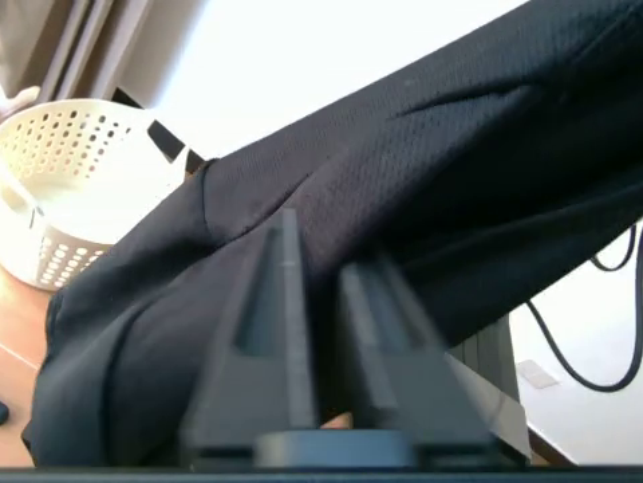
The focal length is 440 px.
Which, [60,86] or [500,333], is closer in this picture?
[500,333]

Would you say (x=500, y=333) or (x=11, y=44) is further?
(x=11, y=44)

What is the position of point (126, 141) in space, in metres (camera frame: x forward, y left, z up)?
(1.083, 0.510, 0.261)

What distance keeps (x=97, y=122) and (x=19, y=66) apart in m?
0.30

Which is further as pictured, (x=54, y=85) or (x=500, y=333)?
(x=54, y=85)

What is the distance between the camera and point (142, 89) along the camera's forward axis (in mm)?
1290

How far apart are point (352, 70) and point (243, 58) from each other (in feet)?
1.00

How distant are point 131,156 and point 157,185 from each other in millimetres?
111

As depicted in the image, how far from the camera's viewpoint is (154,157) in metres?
1.09

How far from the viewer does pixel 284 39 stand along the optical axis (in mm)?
1123

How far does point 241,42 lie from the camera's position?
1.15m

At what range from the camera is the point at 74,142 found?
1035 millimetres

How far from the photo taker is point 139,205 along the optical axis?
1122mm

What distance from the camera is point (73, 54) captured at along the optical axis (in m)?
1.09

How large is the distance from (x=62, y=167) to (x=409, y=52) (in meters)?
0.92

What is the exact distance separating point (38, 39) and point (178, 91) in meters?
0.39

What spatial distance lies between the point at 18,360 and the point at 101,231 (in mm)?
374

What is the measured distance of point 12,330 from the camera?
90.8 cm

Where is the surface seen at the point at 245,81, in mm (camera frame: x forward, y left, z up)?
(1217, 218, 457)

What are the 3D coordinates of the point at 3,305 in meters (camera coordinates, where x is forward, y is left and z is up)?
(0.920, 0.733, -0.147)

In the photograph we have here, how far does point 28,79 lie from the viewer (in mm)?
1123
